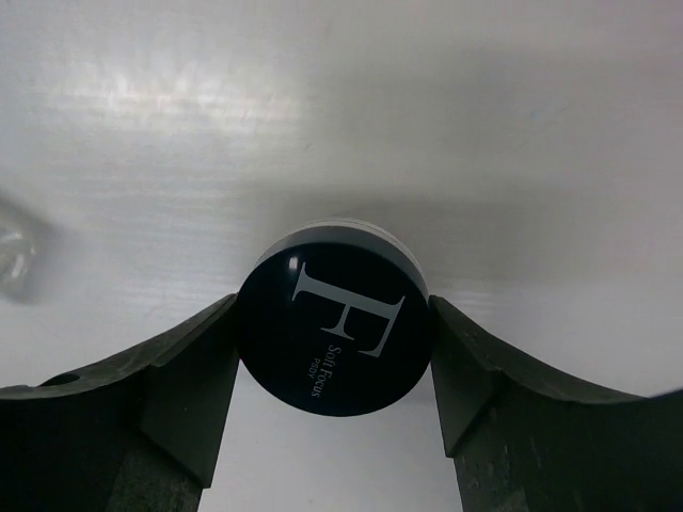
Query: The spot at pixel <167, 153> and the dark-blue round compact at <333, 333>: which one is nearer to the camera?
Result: The dark-blue round compact at <333, 333>, I think.
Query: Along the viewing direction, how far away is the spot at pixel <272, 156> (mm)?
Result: Approximately 161 millimetres.
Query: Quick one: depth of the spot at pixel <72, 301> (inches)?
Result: The spot at pixel <72, 301> sits about 6.9 inches away.
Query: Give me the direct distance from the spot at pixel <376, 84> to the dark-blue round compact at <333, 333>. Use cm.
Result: My estimate is 9.2 centimetres.
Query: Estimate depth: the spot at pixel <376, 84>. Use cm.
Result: Roughly 15.5 centimetres.
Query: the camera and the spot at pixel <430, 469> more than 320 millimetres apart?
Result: No
